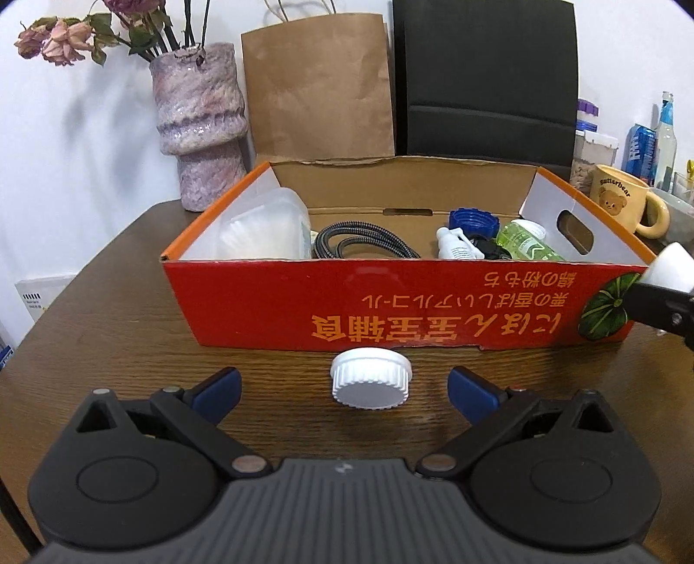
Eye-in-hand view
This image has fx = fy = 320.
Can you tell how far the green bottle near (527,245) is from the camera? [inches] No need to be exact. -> Looks like 10 inches.
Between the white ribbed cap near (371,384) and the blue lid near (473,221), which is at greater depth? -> It would be the blue lid.
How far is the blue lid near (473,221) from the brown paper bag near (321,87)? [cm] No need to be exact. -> Somewhere around 27 centimetres.
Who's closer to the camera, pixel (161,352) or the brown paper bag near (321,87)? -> Pixel (161,352) is the nearer one.
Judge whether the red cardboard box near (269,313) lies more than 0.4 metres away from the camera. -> no
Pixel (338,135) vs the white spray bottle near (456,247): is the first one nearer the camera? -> no
